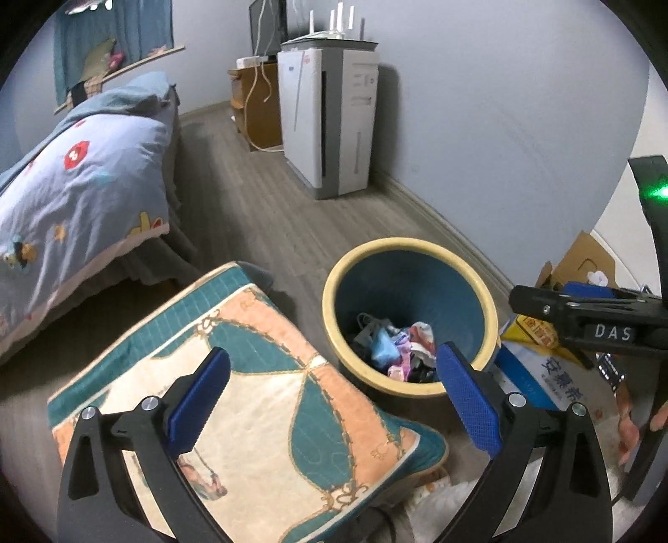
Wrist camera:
### How much distance separates the camera from the wooden cabinet at (255,105)?
about 105.8 centimeters

### Give the 3D distance separating the trash bin at (422,247) and the wooden cabinet at (255,105).
about 118.5 centimeters

### Would you say the patterned cushion at (251,401) sits under 11 centimeters away from the camera? (Y/N)
N

### is the trash bin at (422,247) more distant from the lens than the surface at (168,113)
(Y/N)
N

### Do you think the surface at (530,260) or the surface at (427,380) is closer to the camera?
the surface at (427,380)

### Which one is deeper in the image, the surface at (480,109) or the surface at (213,275)?
the surface at (480,109)

